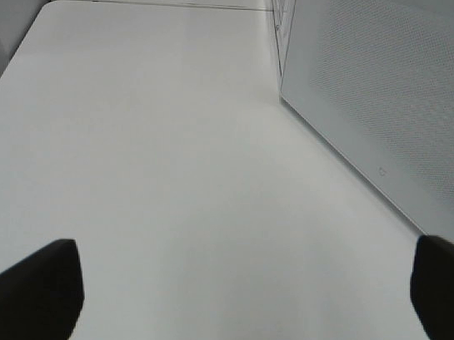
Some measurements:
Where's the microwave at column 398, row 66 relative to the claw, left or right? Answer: I'm going with right.
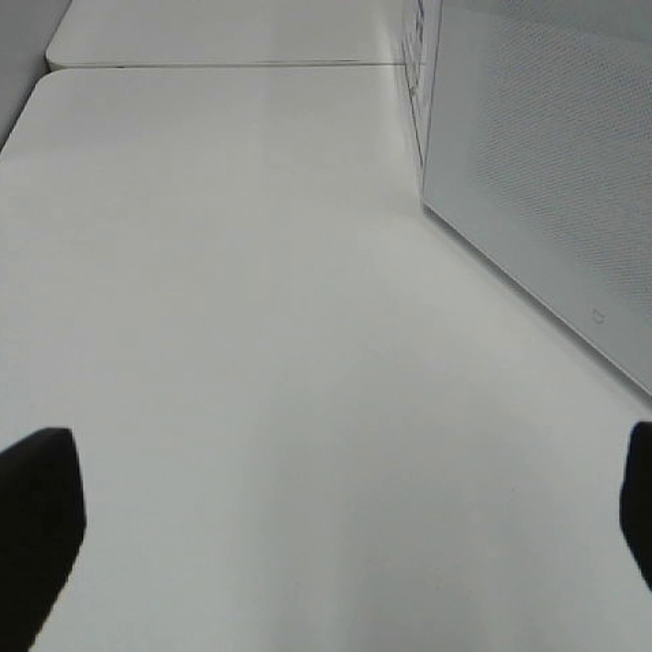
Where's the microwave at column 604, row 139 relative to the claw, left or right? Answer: I'm going with right.
